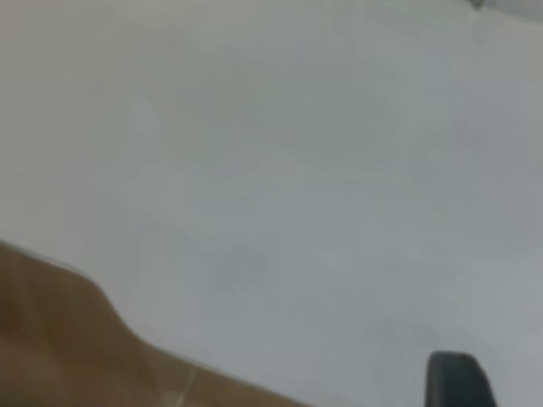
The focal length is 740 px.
1. Tell me the distance from the viewpoint to the point at (358, 127). (Unit: mm) Roughly is fine.
Seen from the camera, the point at (358, 127) lies at a depth of 465 mm.
2. Where along the depth axis is the point at (228, 176), counting from the camera in mm? Roughly is fine.
The camera's distance to the point at (228, 176) comes out to 452 mm.
3. Estimate the camera's range to the point at (108, 224). (Unit: mm) Roughly is fine.
The camera is separated from the point at (108, 224) by 441 mm.
4. Work out how far the point at (360, 216) is from the camera's viewpoint. (Unit: mm) Roughly is fine.
The camera sees the point at (360, 216) at a depth of 447 mm.
